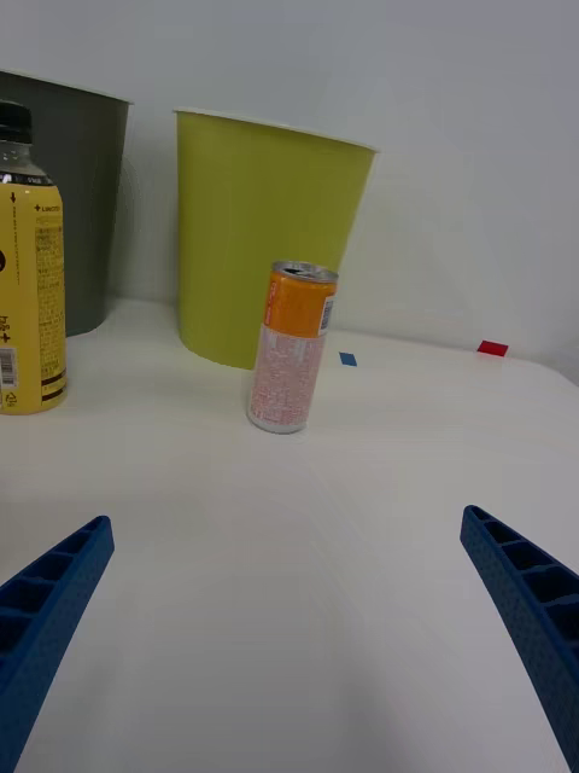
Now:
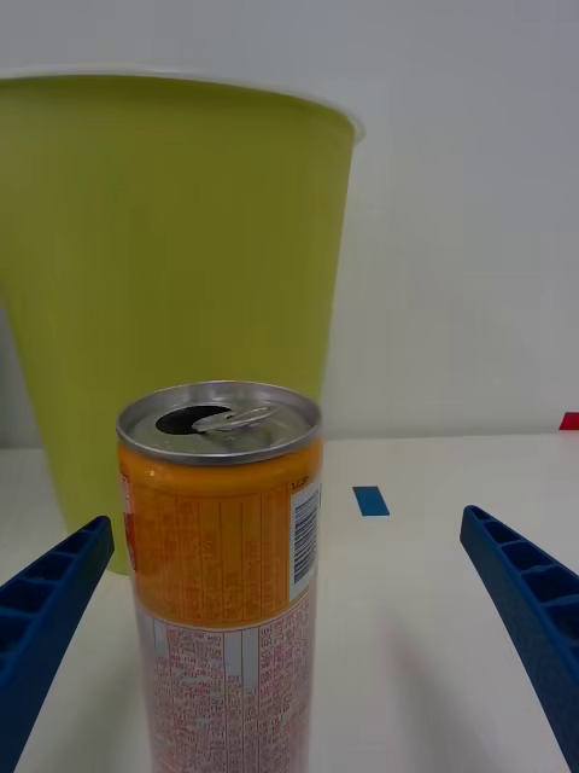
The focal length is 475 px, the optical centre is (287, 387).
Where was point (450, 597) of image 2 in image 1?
[378, 397]
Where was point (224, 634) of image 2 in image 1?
[296, 339]
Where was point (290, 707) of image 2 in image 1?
[308, 379]
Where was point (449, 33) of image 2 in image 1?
[447, 86]
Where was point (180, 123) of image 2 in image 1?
[298, 151]
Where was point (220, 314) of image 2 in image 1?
[296, 236]
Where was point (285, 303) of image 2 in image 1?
[325, 236]
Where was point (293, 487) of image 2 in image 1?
[327, 294]
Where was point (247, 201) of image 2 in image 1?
[319, 187]
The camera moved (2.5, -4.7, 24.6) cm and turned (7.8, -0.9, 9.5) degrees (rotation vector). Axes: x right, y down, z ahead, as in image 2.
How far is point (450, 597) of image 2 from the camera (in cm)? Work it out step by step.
Same point in image 1: (378, 397)
Lens distortion: small
Without the rotation = (378, 397) rotated by (-7.8, 0.9, -9.5) degrees = (392, 446)
Shift in y = 446 - 597 = -151 px
Pixels from centre = 446 - 387 = 59 px
Depth = (focal length × move down - pixels from centre × move ahead) / shift = (475 × (-4.7) - 59 × 24.6) / (-151) = (-2232.5 - 1451.4) / (-151) = -3683.9 / (-151) = 24.4 cm
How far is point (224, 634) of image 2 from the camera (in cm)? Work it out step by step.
Same point in image 1: (296, 339)
Lens distortion: small
Without the rotation = (296, 339) rotated by (-7.8, 0.9, -9.5) degrees = (301, 402)
Shift in y = 402 - 634 = -232 px
Pixels from centre = 402 - 387 = 15 px
Depth = (focal length × move down - pixels from centre × move ahead) / shift = (475 × (-4.7) - 15 × 24.6) / (-232) = (-2232.5 - 369) / (-232) = -2601.5 / (-232) = 11.2 cm
